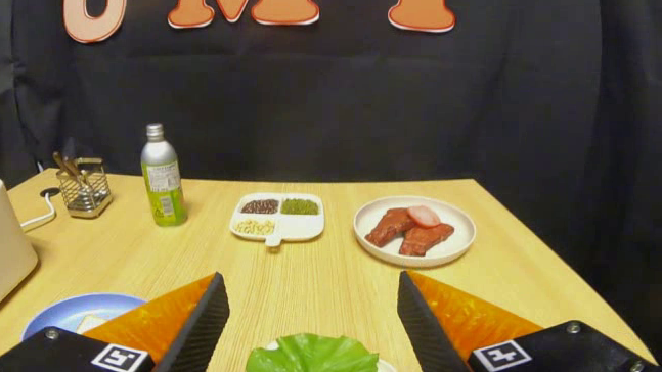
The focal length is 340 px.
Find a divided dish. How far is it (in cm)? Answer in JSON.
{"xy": [276, 217], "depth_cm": 55.7}
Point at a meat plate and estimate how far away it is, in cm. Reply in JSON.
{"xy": [413, 231], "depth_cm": 49.3}
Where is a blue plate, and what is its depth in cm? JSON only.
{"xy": [65, 315], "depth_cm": 25.0}
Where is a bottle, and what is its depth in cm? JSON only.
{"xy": [161, 175], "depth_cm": 50.1}
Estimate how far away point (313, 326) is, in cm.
32.6
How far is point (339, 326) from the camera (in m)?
0.327
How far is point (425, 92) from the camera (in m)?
0.747
